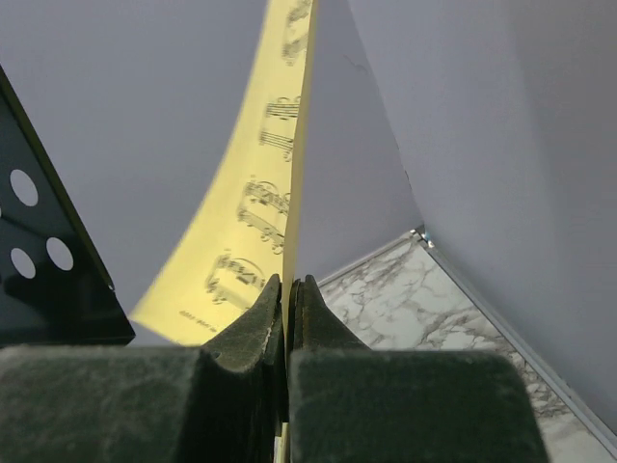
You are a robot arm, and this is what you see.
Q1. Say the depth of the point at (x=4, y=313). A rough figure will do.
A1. Approximately 250 mm.

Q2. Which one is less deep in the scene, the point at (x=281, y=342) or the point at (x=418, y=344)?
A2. Going with the point at (x=281, y=342).

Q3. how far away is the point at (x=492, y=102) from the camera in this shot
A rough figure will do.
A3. 392 mm.

